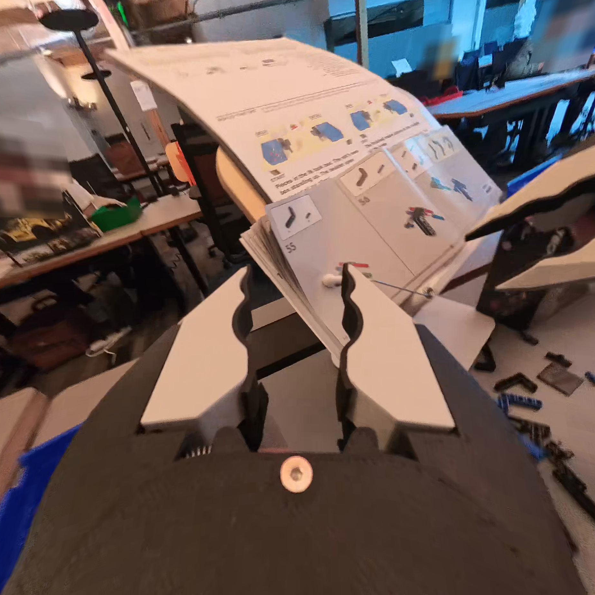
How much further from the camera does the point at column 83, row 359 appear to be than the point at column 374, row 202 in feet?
5.0 feet
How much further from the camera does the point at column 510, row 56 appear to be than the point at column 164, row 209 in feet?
3.4 feet
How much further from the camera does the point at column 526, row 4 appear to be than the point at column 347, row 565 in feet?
14.6 feet
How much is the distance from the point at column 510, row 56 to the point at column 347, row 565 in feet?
14.2 feet
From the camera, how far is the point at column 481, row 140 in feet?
8.5 feet
